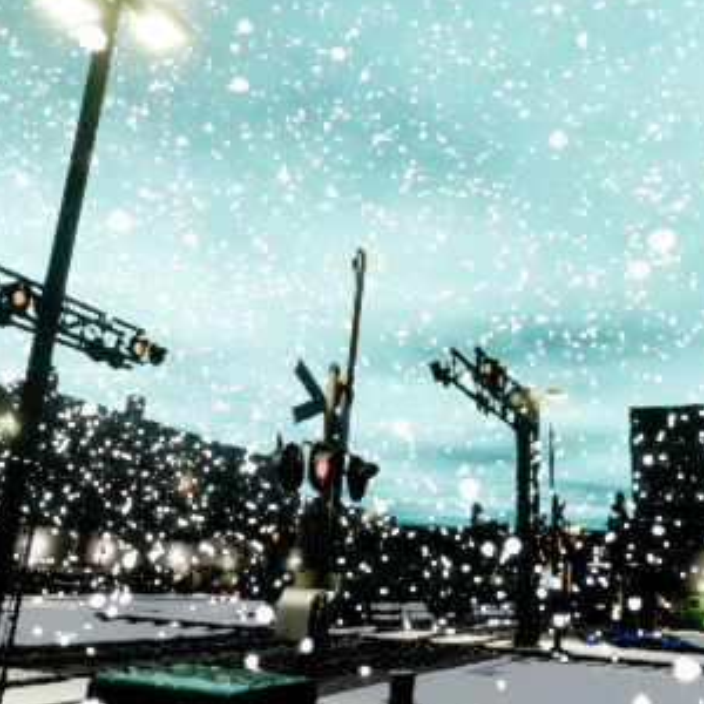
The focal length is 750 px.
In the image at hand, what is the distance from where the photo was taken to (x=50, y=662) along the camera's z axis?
15731mm

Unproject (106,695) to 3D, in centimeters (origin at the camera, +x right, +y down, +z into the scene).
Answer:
(-189, 269, 602)

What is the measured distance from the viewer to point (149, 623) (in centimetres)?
3133

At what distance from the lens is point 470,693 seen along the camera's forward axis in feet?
51.8

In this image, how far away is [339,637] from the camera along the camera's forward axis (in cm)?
2606

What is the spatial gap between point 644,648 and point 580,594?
6.70 meters

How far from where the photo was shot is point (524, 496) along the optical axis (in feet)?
89.8

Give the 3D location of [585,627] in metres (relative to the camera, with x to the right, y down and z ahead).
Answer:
(13.36, 15.63, 41.79)

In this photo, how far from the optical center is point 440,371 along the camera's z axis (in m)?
22.7

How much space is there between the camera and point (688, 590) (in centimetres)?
4858

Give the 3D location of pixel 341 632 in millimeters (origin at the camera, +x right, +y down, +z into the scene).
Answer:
(-280, 10601, 28486)

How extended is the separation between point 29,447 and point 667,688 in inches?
647

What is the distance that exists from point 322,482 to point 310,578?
1.51 m

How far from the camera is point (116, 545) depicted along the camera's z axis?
65874mm

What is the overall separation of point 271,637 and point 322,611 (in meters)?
16.5

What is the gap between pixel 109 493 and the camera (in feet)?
201
